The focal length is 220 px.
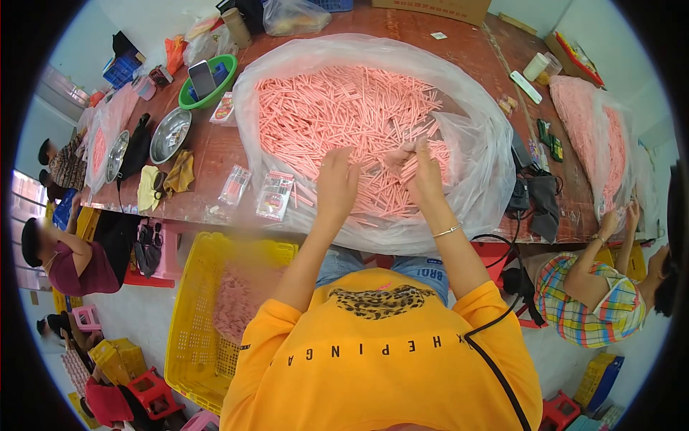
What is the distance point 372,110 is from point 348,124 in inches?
2.65

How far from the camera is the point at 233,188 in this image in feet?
1.608

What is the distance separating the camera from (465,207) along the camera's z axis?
1.325 ft

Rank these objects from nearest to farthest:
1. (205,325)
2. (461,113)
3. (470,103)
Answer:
(470,103)
(461,113)
(205,325)

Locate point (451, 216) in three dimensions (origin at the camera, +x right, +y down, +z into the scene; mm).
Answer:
(175, 1, 352)

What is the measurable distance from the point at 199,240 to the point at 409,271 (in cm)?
70.4

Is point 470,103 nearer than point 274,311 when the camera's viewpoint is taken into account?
No

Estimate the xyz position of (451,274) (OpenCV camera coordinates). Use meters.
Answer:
(0.187, 0.107, 0.364)

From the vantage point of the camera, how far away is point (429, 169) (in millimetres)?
359

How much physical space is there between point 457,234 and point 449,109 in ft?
1.161

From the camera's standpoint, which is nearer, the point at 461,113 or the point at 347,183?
the point at 347,183

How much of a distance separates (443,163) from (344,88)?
0.294 meters

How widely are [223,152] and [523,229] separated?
0.825m

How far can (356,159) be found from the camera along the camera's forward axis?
47.7cm

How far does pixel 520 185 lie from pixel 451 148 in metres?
0.194

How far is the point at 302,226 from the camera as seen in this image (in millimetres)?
470

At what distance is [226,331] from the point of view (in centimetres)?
66.8

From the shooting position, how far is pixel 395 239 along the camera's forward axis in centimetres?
44.5

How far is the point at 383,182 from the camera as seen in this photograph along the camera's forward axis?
0.468m

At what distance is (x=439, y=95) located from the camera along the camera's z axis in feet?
1.663

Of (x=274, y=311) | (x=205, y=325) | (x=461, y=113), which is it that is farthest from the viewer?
(x=205, y=325)

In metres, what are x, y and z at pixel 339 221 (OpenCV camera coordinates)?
(-0.018, 0.009, 0.372)
